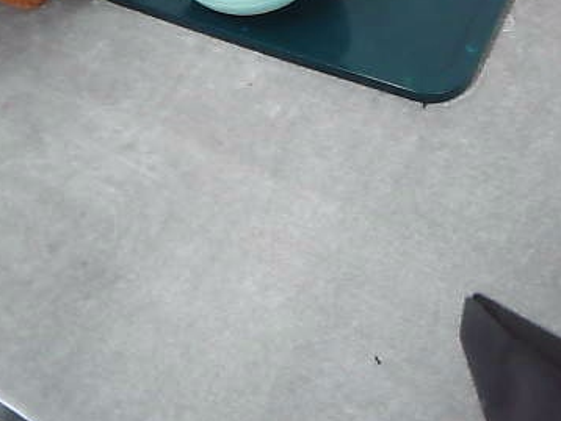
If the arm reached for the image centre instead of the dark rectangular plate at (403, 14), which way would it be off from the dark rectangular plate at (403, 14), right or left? Left
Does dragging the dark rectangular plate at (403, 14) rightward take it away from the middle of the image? Yes
